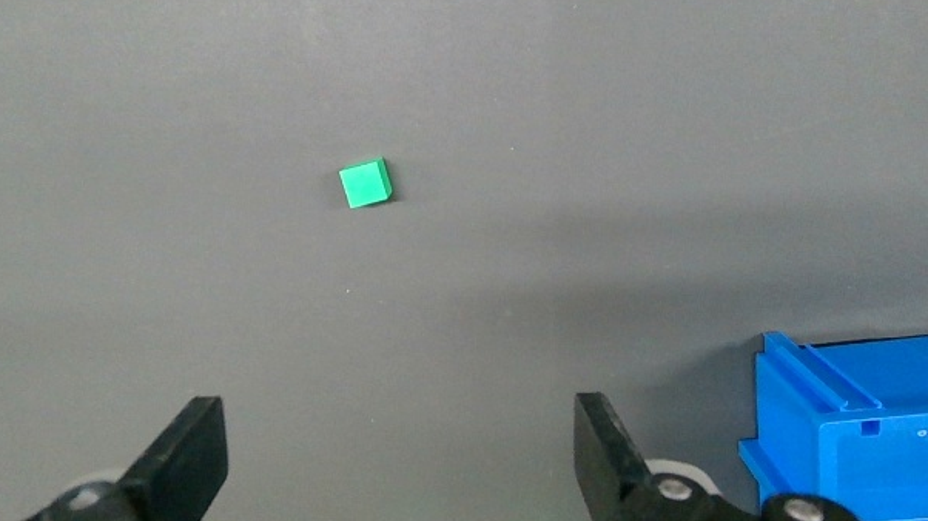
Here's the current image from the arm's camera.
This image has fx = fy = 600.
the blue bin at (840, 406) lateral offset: 31.8 cm right
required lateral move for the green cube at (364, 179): left
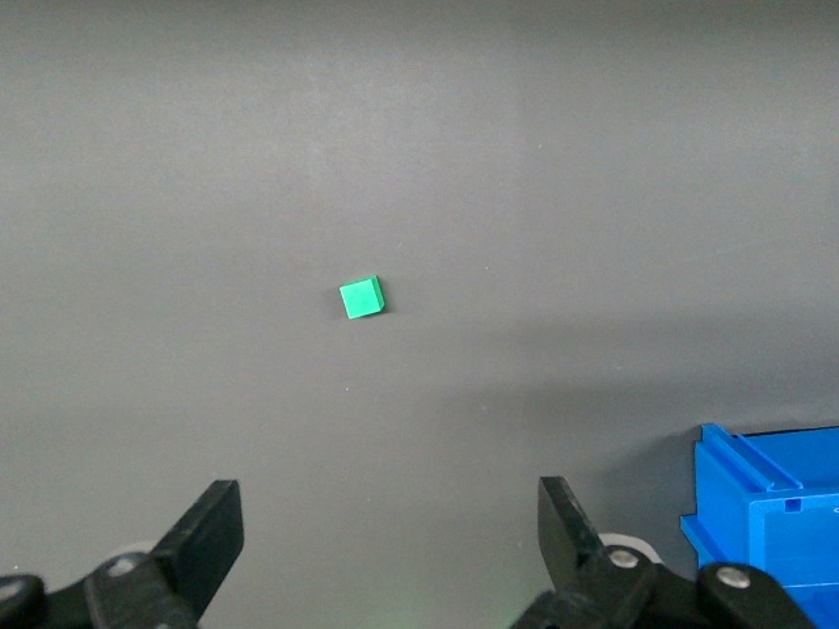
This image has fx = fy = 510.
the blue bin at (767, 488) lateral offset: 31.9 cm right
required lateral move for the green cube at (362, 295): left
